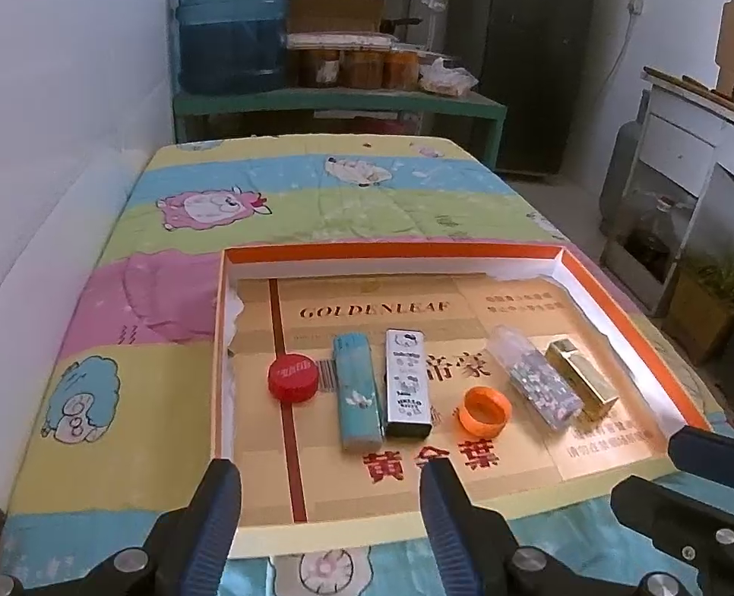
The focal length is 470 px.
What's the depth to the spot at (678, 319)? about 1.237 m
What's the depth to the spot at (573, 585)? about 0.063 m
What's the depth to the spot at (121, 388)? about 0.258 m
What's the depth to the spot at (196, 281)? about 0.360 m
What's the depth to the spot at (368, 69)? about 1.064 m
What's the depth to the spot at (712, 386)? about 1.089 m
